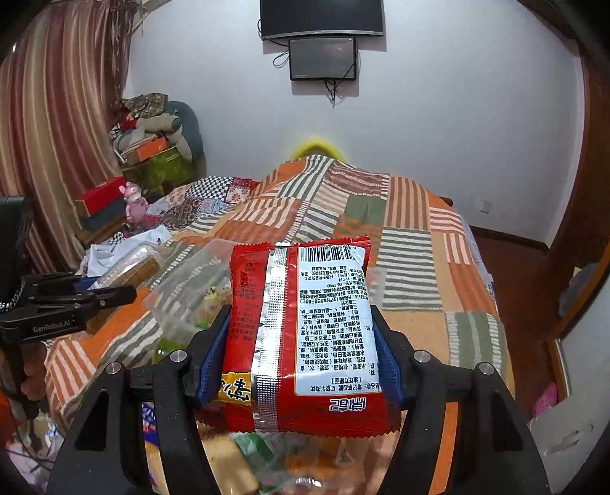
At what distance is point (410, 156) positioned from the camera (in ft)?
4.269

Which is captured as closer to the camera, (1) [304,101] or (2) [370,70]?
(2) [370,70]

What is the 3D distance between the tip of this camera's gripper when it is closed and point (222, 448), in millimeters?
169

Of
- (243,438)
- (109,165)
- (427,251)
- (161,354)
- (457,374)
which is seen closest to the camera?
(457,374)

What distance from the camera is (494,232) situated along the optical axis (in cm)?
137.2

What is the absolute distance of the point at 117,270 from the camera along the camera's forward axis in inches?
7.00

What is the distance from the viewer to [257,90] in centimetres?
127.4

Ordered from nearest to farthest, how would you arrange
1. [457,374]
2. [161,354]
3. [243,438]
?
1. [457,374]
2. [243,438]
3. [161,354]

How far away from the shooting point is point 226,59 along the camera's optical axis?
115.6 centimetres

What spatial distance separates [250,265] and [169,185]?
1359 mm

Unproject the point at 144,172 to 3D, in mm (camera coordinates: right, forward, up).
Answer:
(-1059, 1309, 553)

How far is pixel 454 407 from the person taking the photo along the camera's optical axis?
0.567 feet

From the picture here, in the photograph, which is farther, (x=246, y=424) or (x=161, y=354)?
(x=161, y=354)

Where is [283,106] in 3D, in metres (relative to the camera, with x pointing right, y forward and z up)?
(-0.093, 1.315, 0.947)

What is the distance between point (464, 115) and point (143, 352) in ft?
5.766

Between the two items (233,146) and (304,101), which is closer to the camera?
(304,101)

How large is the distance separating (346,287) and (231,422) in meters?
0.077

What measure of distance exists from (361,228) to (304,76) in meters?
1.111

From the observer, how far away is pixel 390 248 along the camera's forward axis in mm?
497

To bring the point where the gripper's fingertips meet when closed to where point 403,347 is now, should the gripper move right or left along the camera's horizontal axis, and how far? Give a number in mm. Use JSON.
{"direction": "right", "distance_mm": 38}

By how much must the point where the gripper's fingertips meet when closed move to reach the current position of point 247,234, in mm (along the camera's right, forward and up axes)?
(-116, 400, 78)

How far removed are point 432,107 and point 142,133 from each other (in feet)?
6.397

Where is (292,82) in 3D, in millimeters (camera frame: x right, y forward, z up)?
(-33, 1196, 1070)

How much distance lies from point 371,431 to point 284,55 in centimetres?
165.6

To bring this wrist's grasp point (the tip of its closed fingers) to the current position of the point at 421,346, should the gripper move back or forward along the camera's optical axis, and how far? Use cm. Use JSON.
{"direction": "forward", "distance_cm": 11.5}

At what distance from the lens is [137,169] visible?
4.234 ft

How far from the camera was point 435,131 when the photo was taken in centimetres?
114.5
